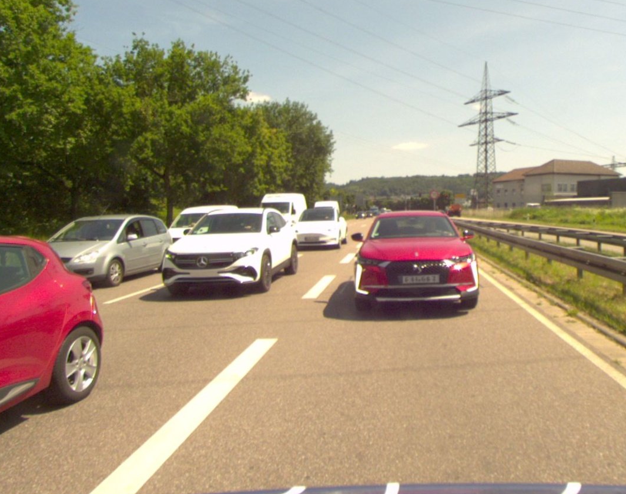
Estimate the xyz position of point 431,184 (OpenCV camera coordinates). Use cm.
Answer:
(1000, -516, 4264)

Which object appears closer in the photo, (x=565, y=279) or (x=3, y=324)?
(x=3, y=324)

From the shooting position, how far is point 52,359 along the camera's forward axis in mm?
4498

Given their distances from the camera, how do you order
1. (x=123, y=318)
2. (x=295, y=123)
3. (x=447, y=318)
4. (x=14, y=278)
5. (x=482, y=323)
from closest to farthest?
(x=14, y=278) < (x=482, y=323) < (x=447, y=318) < (x=123, y=318) < (x=295, y=123)

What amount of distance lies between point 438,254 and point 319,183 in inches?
2772

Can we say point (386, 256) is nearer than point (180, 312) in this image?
Yes

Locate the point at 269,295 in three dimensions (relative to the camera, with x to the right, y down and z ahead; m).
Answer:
(-0.75, 0.95, 10.85)

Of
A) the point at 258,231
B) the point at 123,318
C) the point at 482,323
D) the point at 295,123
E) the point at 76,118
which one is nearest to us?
the point at 482,323

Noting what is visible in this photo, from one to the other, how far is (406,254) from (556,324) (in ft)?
7.52

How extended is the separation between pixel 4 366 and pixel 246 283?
5.82 meters

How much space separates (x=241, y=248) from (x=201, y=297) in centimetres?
168

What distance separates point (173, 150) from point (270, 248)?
18.2 metres

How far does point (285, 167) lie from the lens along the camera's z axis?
165ft

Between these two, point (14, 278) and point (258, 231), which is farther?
point (258, 231)

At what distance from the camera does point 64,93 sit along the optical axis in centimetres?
2412

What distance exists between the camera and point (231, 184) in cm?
4052

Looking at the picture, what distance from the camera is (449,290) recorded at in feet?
23.7

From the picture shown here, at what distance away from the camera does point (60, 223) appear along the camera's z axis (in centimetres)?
3362

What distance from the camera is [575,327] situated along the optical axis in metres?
6.67

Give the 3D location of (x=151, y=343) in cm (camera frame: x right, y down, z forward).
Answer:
(-200, 124, 746)

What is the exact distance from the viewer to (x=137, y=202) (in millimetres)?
47407

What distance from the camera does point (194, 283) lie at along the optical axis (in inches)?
380

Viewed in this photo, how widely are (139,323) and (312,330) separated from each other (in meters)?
2.92
